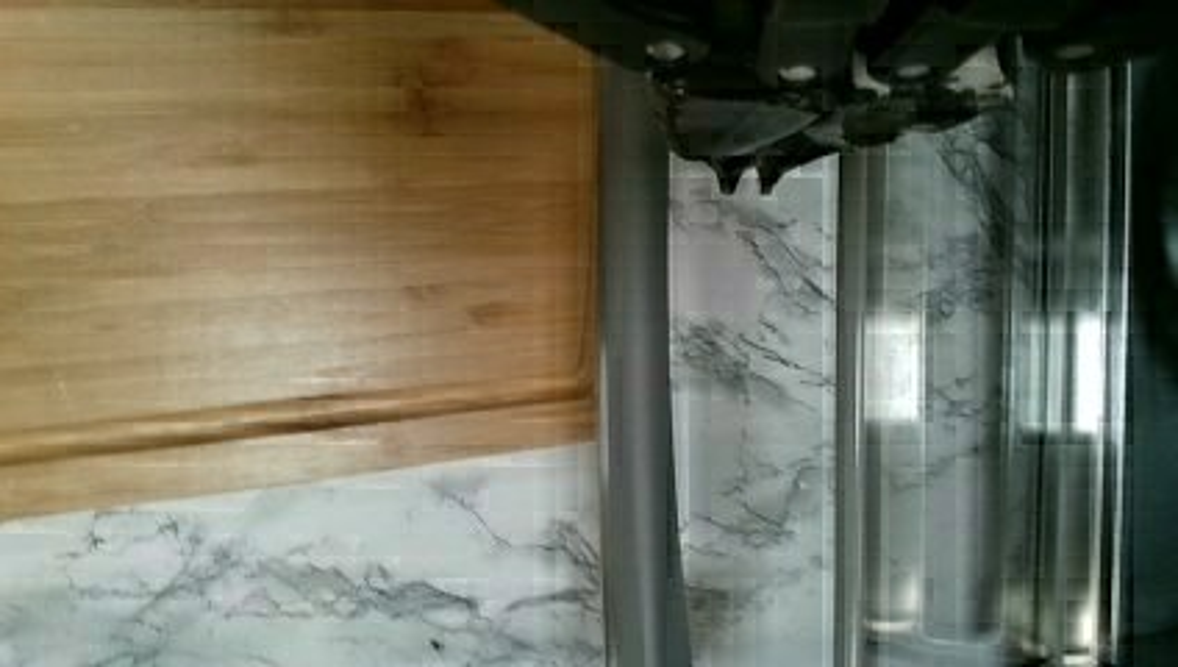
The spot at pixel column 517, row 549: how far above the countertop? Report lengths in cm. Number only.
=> 0.0
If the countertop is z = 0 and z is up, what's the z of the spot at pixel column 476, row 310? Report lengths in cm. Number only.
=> 1.8
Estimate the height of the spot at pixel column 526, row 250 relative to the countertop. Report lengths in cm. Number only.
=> 1.8
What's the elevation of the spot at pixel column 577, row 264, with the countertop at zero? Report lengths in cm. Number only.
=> 1.7
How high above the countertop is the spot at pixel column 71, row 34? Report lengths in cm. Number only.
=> 1.9
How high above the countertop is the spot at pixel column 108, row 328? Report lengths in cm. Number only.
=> 1.8
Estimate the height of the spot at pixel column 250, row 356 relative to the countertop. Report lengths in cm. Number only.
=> 1.8
